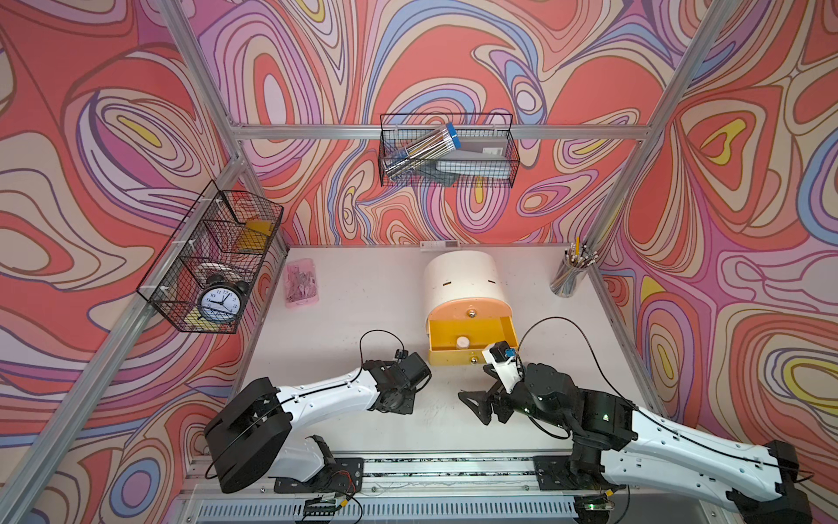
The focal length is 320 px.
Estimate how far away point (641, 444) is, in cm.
48.2
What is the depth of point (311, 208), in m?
1.132
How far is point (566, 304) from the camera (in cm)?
107.6
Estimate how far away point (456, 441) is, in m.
0.817
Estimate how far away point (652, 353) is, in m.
0.937
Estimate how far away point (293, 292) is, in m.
1.075
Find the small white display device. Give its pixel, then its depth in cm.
(424, 246), 121.4 cm
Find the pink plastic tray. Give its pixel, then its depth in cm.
(301, 290), 107.3 cm
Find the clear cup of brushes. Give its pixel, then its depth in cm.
(570, 274), 100.4 cm
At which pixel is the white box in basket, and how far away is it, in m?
(474, 157), 0.901 m
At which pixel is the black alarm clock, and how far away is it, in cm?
(220, 302), 69.1 cm
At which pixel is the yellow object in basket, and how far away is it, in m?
(254, 237), 0.796 m
